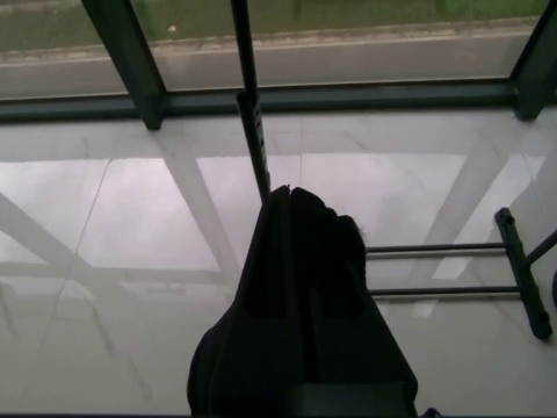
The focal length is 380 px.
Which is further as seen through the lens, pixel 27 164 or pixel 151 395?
pixel 27 164

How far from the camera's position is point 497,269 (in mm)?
1173

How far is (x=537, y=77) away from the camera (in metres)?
1.36

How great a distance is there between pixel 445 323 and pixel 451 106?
2.815 feet

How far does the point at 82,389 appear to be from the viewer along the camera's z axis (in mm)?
999

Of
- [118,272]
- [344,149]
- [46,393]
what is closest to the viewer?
[46,393]

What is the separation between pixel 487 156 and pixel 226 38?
103.6 centimetres

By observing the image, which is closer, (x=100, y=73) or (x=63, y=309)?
(x=63, y=309)

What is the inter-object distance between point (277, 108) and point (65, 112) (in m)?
0.92

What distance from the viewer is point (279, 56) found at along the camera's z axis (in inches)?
56.74

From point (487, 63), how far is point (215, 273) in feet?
4.13

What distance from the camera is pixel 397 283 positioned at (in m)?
1.17

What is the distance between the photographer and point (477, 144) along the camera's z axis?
4.664ft

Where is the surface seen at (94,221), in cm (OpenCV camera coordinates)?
(-66.6, 4.4, 132.5)

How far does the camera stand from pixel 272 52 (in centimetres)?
142.7

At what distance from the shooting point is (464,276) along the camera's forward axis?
1167 millimetres

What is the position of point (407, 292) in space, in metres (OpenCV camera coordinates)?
(0.378, 0.245, 1.135)

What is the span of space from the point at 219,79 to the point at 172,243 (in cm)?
71.0

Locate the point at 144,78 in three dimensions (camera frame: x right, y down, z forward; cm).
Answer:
(-51.6, -50.1, 141.9)

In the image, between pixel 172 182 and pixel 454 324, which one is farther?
pixel 172 182

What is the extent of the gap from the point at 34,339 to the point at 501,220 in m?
1.49

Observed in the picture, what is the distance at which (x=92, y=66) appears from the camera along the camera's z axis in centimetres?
146.7

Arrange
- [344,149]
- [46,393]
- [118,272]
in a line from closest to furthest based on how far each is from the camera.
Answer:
[46,393], [118,272], [344,149]
